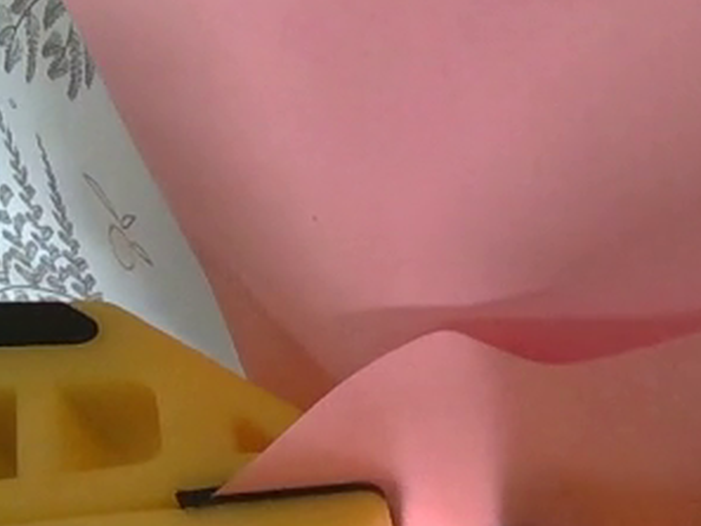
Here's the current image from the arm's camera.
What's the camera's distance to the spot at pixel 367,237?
Roughly 9.1 cm.
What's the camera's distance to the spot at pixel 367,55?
Roughly 8.0 cm.
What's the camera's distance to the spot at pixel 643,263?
Roughly 6.4 cm.
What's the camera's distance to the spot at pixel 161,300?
Roughly 15.1 cm.
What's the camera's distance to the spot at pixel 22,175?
Roughly 19.1 cm.
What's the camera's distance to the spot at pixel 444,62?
Roughly 7.3 cm.
